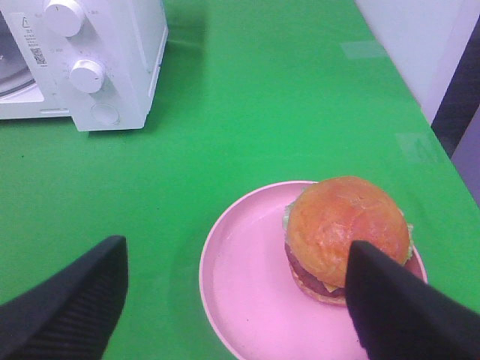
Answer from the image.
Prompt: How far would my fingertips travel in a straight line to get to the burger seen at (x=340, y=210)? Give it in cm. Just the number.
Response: 20.0

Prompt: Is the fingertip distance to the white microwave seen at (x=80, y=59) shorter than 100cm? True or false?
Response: true

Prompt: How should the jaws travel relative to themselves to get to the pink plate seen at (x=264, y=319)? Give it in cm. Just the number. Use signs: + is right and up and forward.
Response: [2.5, -18.0, 16.9]

